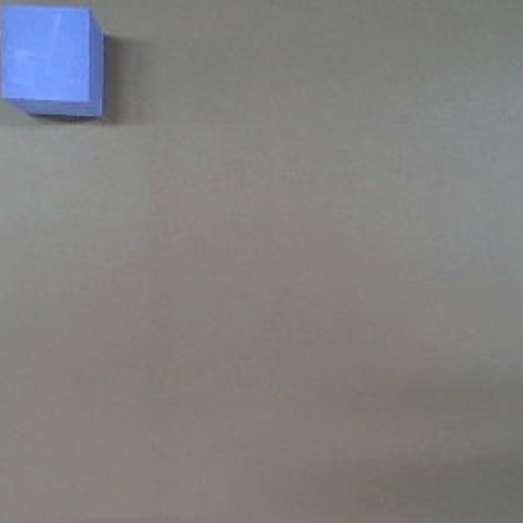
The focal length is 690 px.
(1) To slide the purple block at pixel (52, 61) toward the centre of the photo, which side of it should you push on, right or left?
Solution: Left.
(2) Starting at the middle of the photo, does the path to the purple block at pixel (52, 61) head towards or away from the right border?
Solution: Away from.
